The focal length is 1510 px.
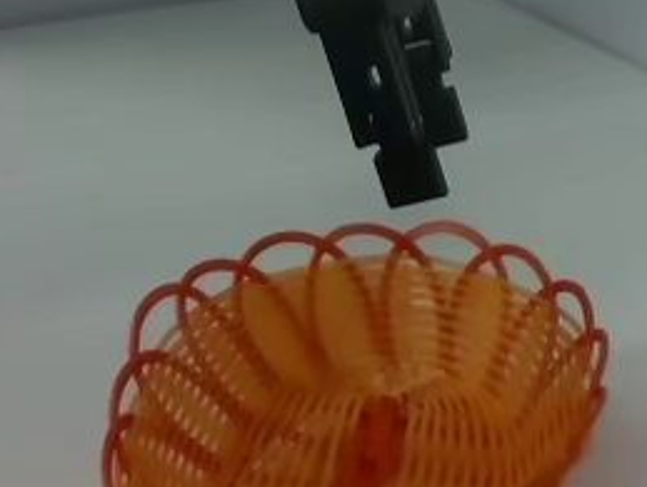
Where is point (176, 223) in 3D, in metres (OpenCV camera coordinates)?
(-0.062, -0.008, 0.636)

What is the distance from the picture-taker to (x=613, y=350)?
1.732 feet

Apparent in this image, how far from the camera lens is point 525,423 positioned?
43.3 cm

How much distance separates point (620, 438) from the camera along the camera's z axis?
1.564 ft

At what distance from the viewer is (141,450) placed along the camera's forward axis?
0.405m

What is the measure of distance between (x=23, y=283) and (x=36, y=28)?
0.347 metres

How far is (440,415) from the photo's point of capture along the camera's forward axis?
1.479 feet

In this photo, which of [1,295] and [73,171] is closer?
[1,295]

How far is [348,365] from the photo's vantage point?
46.9 centimetres

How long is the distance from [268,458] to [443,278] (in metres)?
0.080

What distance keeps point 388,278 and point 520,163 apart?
0.757 feet

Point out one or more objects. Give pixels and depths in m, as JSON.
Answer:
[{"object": "basket", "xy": [360, 475], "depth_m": 0.427}]

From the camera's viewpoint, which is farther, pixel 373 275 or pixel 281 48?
pixel 281 48

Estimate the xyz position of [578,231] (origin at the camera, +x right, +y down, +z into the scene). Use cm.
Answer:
(10.4, -0.5, 61.7)

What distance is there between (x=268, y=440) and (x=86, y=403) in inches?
3.54

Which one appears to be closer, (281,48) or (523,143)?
(523,143)

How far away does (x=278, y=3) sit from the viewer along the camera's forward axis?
36.83 inches

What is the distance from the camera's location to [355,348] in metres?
0.471
